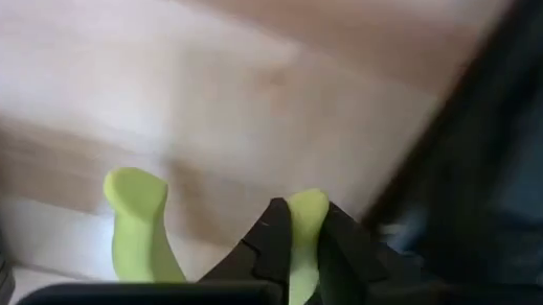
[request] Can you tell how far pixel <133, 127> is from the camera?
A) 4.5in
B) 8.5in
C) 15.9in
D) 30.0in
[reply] A
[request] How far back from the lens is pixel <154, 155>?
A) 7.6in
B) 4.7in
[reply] B
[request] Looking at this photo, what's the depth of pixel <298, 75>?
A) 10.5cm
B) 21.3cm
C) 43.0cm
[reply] A
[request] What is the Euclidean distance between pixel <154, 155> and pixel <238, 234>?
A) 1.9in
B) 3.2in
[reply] A
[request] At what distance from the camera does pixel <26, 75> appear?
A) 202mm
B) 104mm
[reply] B
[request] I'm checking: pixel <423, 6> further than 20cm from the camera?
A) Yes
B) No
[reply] B
